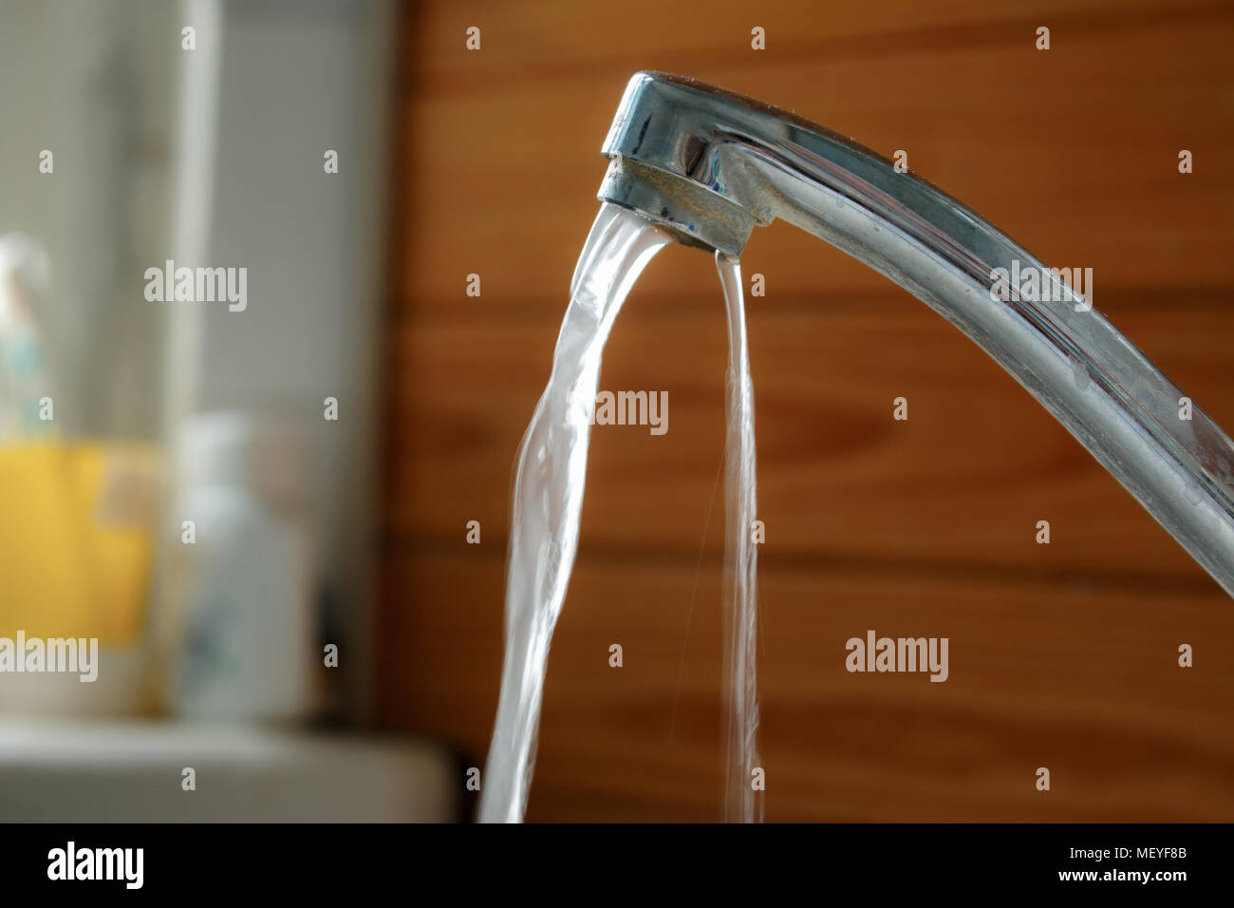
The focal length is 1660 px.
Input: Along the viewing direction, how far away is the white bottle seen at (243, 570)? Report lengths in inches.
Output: roughly 20.9 in
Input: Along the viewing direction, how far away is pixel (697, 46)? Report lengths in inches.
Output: roughly 19.7 in
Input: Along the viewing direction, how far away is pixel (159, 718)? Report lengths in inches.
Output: roughly 21.7 in
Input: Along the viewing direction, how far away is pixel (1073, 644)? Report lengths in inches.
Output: roughly 18.1 in
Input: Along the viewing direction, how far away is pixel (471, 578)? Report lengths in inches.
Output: roughly 20.9 in
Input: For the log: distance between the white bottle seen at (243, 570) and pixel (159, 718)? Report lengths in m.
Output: roughly 0.064 m
